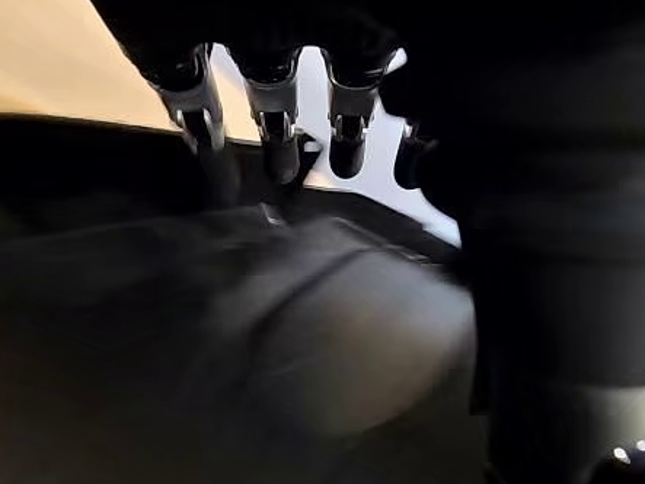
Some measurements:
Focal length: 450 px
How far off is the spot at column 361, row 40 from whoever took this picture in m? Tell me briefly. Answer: Around 0.085 meters.
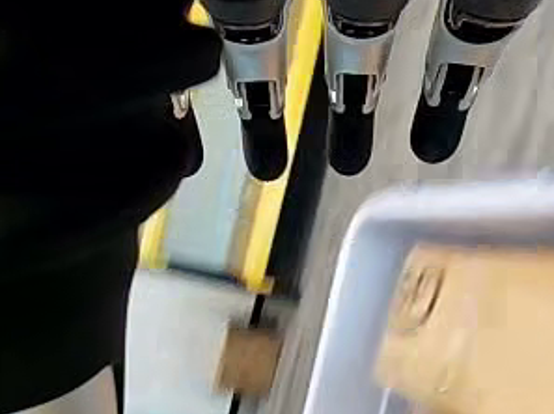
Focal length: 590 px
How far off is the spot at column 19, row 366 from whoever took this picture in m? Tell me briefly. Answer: Around 0.064 meters.
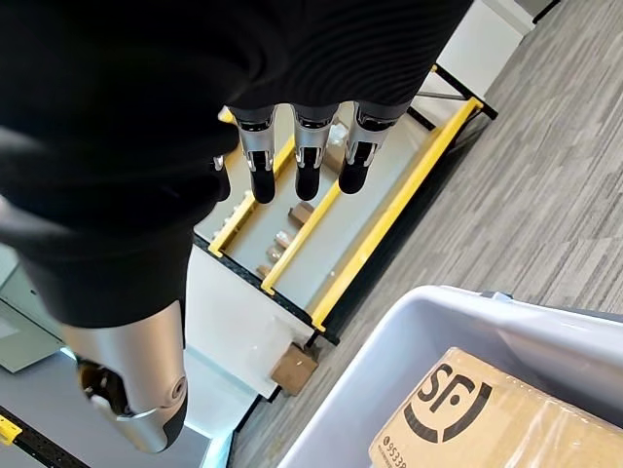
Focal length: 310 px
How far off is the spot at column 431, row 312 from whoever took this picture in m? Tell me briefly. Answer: Around 0.250 meters.
